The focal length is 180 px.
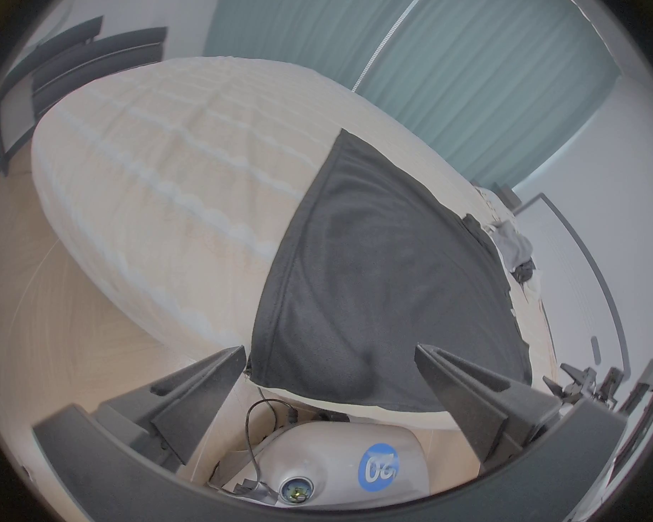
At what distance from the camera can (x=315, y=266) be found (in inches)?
6.18

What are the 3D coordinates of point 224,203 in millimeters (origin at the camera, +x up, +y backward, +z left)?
(51, -148, 92)

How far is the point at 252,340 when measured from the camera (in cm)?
11.4

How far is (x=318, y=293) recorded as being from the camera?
147 millimetres

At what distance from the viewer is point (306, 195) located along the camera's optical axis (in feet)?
0.63

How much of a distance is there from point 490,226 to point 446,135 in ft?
3.80

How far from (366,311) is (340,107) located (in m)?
0.62

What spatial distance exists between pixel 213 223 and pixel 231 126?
0.565 feet

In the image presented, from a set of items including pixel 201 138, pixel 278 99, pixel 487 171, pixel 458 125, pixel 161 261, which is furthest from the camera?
pixel 487 171

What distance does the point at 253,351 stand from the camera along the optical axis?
0.365ft

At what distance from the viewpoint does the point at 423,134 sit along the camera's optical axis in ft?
4.08

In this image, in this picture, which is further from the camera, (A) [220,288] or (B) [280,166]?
(B) [280,166]

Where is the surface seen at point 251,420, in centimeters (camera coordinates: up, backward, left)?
(-41.3, -36.6, 19.3)

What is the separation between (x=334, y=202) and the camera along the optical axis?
20.8 cm

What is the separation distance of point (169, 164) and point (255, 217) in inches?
4.35

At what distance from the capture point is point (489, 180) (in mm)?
1310

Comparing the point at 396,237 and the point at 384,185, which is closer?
the point at 396,237

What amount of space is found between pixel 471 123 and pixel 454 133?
0.549 feet

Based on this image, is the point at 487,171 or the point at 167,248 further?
the point at 487,171

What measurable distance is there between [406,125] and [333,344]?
174.0cm

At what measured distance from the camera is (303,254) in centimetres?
15.7

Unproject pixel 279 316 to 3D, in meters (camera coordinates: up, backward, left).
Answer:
(-0.039, -0.127, 0.033)

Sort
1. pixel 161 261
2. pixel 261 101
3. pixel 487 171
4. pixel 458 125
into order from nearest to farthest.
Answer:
pixel 161 261, pixel 261 101, pixel 458 125, pixel 487 171
